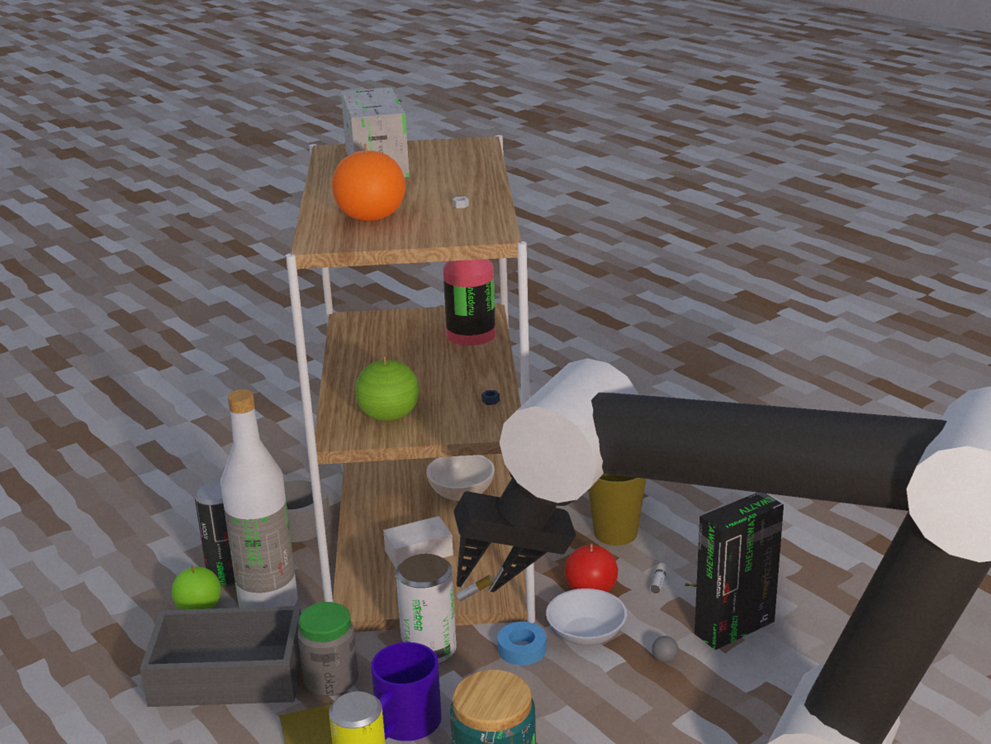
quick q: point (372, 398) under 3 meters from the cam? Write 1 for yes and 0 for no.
1
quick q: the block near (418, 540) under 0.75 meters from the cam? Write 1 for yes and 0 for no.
0
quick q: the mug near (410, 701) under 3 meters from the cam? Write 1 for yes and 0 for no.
1
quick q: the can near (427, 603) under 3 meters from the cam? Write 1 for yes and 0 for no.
1
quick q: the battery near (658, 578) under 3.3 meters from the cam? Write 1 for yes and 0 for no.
1
